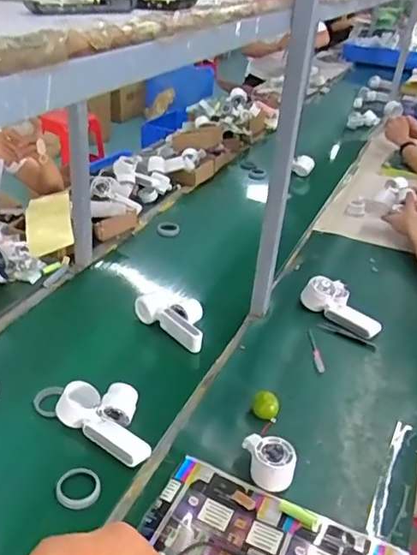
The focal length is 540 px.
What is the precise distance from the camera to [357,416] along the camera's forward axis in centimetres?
87.3

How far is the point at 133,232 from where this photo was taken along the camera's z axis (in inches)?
55.10

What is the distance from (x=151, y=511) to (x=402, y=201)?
1.044 metres

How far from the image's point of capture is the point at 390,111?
2.029 m

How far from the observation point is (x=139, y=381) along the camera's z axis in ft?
3.283

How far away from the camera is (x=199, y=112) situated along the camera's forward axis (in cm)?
216.7

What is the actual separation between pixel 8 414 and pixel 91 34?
62.6 cm

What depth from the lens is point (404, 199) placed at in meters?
1.410

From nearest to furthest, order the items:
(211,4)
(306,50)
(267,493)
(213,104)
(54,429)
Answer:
(211,4)
(267,493)
(54,429)
(306,50)
(213,104)

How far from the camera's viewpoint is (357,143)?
2370mm

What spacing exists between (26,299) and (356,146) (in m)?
1.734

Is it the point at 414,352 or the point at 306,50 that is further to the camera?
the point at 414,352

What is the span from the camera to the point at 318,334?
104.0 cm

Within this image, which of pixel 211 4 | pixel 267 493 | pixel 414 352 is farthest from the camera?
pixel 414 352

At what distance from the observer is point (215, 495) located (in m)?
0.728

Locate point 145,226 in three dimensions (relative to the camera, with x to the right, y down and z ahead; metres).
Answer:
(-0.171, -0.136, 1.430)

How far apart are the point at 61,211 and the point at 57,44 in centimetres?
102.0

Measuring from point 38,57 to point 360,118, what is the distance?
2.192 meters

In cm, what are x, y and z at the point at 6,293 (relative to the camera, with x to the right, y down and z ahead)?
(-43.2, 3.4, 111.2)

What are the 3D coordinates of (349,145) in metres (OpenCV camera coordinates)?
(0.601, -0.567, 2.375)

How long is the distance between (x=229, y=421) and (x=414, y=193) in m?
0.846

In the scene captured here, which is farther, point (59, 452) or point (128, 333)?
point (128, 333)
